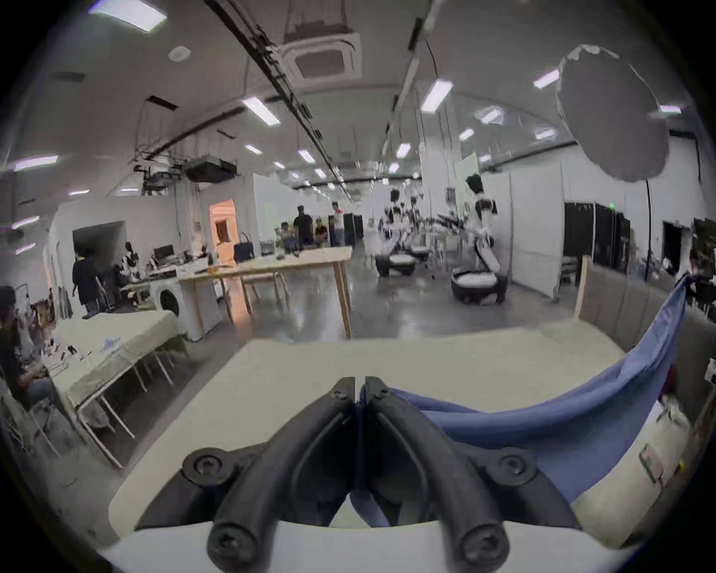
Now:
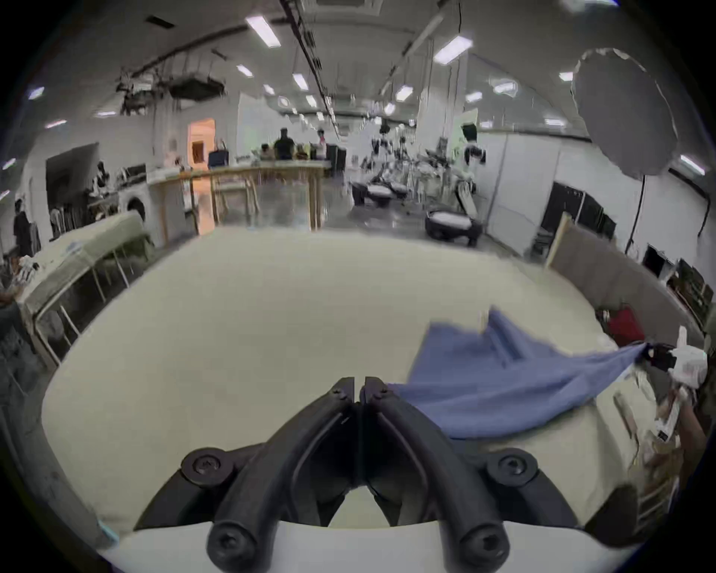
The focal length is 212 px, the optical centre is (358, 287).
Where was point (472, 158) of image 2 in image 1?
[484, 212]
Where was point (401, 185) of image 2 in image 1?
[421, 247]
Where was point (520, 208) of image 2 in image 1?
[540, 248]
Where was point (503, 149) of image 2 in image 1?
[509, 187]
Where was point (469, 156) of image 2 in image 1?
[480, 210]
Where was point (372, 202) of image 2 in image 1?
[396, 272]
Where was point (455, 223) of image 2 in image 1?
[481, 283]
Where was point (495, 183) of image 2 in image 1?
[509, 227]
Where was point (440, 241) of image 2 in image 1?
[470, 307]
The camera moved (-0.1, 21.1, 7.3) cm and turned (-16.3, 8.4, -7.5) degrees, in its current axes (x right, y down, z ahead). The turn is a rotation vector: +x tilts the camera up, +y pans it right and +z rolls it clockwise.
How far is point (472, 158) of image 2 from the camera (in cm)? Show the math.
Same point in image 1: (484, 212)
Lens distortion: too large to triangulate
Depth ≈ 180.3 cm
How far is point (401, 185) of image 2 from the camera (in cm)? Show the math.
Same point in image 1: (421, 247)
Lens distortion: too large to triangulate
Depth ≈ 439.5 cm
